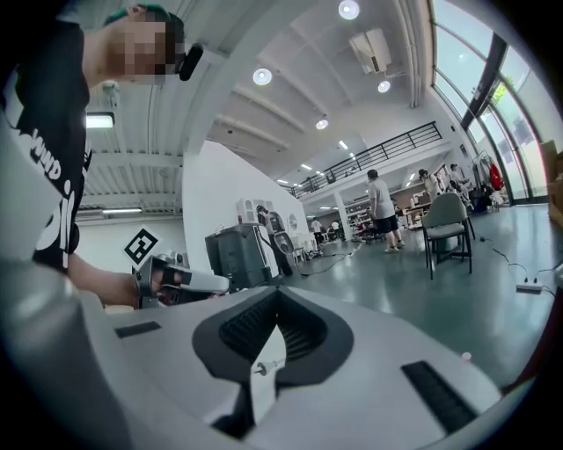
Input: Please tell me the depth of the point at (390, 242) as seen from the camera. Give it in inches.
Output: Its depth is about 83.8 inches.
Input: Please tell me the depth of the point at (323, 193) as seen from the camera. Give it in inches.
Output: Its depth is about 243.6 inches.
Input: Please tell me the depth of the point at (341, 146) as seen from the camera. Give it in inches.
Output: Its depth is about 261.8 inches.
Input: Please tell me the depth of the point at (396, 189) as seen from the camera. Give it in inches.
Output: Its depth is about 238.5 inches.
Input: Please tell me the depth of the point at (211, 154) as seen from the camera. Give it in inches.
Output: Its depth is about 115.5 inches.
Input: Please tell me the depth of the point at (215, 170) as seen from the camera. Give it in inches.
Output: Its depth is about 112.8 inches.
